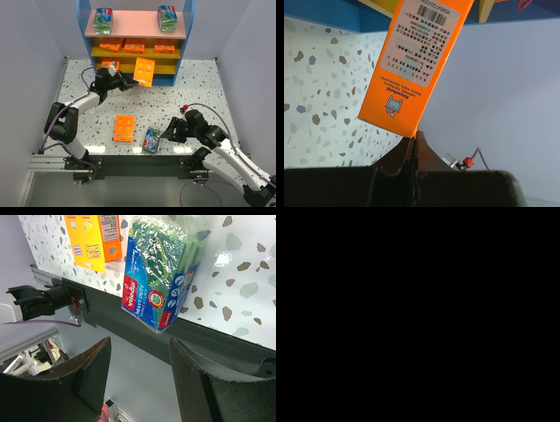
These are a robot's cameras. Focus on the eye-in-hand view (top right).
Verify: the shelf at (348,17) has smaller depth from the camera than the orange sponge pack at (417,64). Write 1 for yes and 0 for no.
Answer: 0
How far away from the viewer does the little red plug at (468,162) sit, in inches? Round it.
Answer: The depth is 15 in.
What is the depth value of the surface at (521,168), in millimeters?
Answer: Around 771 mm.
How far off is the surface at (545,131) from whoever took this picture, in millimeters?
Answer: Its depth is about 696 mm.
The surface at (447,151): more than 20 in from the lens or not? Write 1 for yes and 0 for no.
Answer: 1
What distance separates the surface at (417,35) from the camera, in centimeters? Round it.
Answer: 10 cm from the camera.
